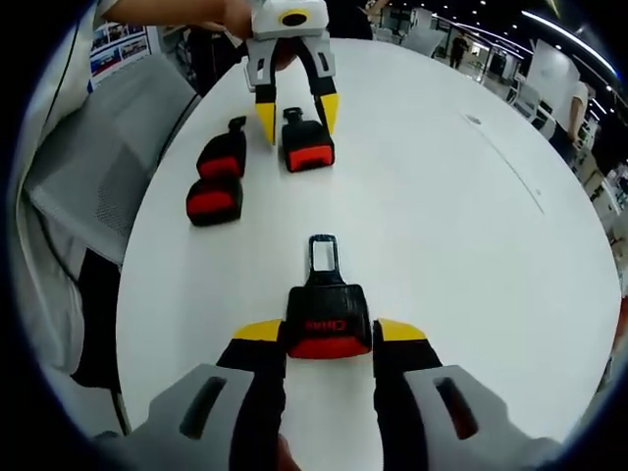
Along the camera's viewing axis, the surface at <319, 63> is 0.174 meters out.
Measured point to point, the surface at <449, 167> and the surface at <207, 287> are 0.322 meters apart.
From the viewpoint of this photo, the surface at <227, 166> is 0.188 meters away.
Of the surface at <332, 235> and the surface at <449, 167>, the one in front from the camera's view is the surface at <332, 235>.
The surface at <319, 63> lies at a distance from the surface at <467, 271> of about 0.266 meters.
